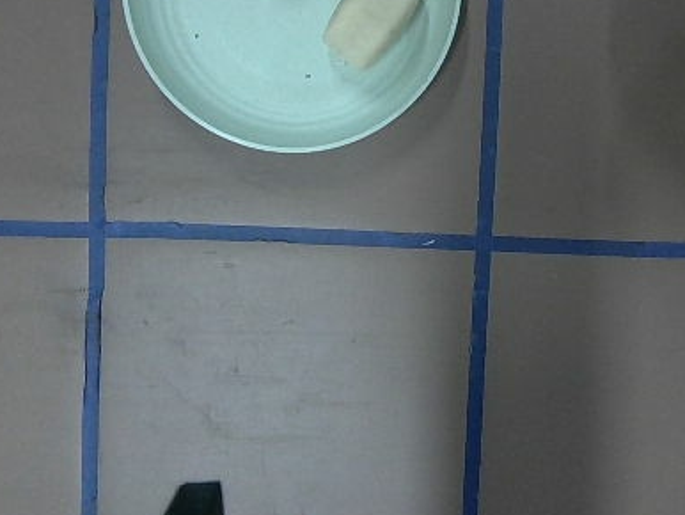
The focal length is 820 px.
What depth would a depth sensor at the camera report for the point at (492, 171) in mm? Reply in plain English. 505 millimetres, roughly.
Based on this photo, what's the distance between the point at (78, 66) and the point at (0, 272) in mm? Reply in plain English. Approximately 136 millimetres.
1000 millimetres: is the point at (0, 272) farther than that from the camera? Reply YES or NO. NO
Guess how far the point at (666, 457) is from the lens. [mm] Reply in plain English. 518 millimetres from the camera.
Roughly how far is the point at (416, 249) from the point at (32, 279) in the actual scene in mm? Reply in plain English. Roughly 238 millimetres.
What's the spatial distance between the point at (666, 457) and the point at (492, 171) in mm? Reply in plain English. About 213 millimetres apart.
